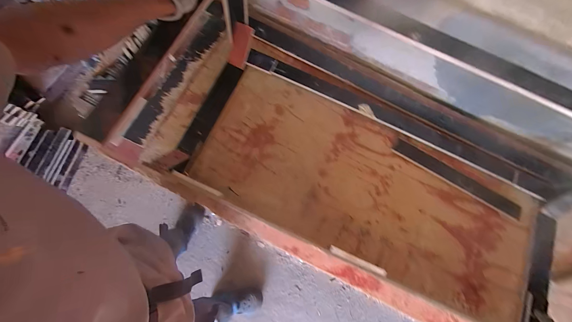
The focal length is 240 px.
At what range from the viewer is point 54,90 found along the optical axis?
4.463 ft

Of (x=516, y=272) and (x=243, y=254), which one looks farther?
(x=243, y=254)

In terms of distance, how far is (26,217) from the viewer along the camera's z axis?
0.745ft

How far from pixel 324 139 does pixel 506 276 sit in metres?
0.79

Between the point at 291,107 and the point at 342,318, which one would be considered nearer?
the point at 291,107

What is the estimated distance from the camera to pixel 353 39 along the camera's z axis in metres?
0.95

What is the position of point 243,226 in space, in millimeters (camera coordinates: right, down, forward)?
(-144, 223, 833)

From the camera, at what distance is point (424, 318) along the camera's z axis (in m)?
0.78

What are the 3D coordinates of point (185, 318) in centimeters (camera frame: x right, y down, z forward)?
(-19.1, 29.9, 46.5)

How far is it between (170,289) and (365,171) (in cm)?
70.7

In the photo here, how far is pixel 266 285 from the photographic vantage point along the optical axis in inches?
52.60

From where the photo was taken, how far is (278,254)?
1.40 m

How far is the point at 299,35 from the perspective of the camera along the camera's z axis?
39.92 inches

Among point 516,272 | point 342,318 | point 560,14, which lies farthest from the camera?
point 342,318

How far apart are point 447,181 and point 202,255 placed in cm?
124.6

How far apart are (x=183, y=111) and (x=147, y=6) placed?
0.47m

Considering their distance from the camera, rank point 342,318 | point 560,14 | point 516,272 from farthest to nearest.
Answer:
point 342,318, point 516,272, point 560,14

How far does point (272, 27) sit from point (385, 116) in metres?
0.61

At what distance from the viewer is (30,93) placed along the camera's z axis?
130.4cm

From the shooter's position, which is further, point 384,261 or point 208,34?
point 208,34

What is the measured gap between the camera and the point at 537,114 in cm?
84.5

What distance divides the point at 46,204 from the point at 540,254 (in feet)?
4.39

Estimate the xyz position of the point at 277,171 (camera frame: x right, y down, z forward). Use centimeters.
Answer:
(-3.0, 3.7, 88.2)
